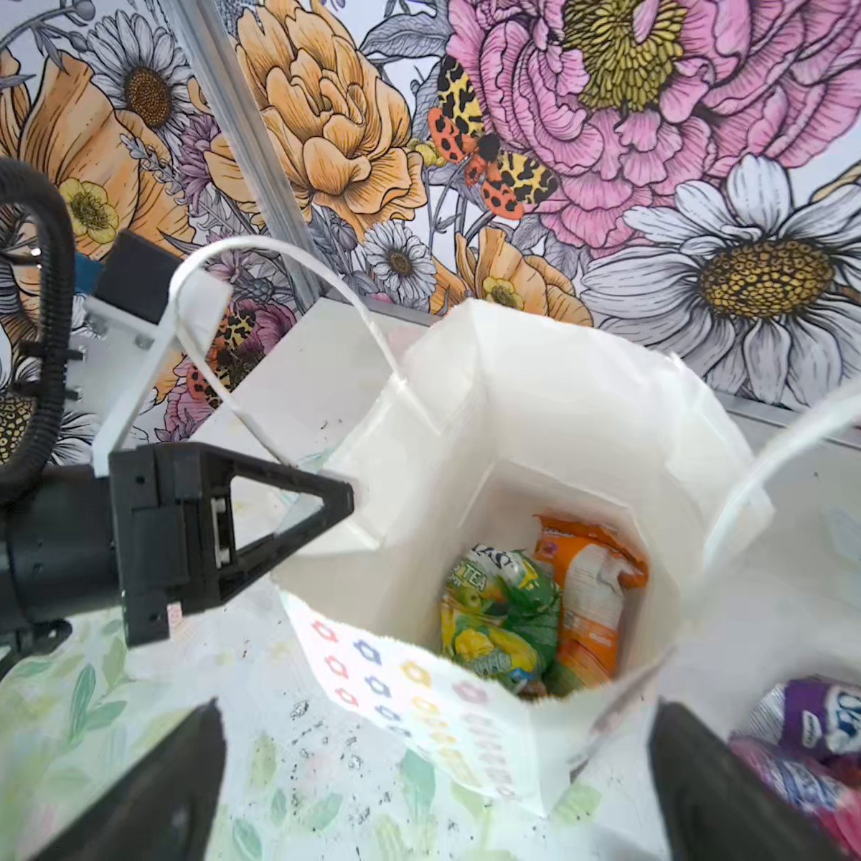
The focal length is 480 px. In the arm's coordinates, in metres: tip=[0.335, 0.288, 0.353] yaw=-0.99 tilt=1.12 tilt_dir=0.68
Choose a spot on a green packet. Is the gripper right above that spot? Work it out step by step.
Green packet: pixel (501, 599)
Going straight down, the gripper lands at: (521, 810)
Error right in the picture ≈ 0.001 m
Error up in the picture ≈ 0.127 m
Picture right, in the arm's axes = (cos(yaw), sin(yaw)) = (cos(-0.99), sin(-0.99)) = (0.549, -0.836)
Picture up, in the arm's axes = (-sin(yaw), cos(yaw)) = (0.836, 0.549)
Move = error right × picture right + error up × picture up = 0.001 × (0.549, -0.836) + 0.127 × (0.836, 0.549) = (0.107, 0.069) m
New position = tip + move = (0.335, 0.288) + (0.107, 0.069) = (0.442, 0.357) m
Length of the move = √(0.107² + 0.069²) = 0.127 m
Lined up (within 0.02 m)? 0.127 ≥ 0.02, so no
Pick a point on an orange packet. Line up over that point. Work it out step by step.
Orange packet: pixel (591, 560)
Going straight down, the gripper lands at: (521, 810)
Error right in the picture ≈ 0.074 m
Error up in the picture ≈ 0.148 m
Picture right, in the arm's axes = (cos(yaw), sin(yaw)) = (cos(-0.99), sin(-0.99)) = (0.549, -0.836)
Picture up, in the arm's axes = (-sin(yaw), cos(yaw)) = (0.836, 0.549)
Move = error right × picture right + error up × picture up = 0.074 × (0.549, -0.836) + 0.148 × (0.836, 0.549) = (0.164, 0.019) m
New position = tip + move = (0.335, 0.288) + (0.164, 0.019) = (0.499, 0.307) m
Length of the move = √(0.164² + 0.019²) = 0.165 m
Lined up before moving (within 0.02 m)? 0.165 ≥ 0.02, so no
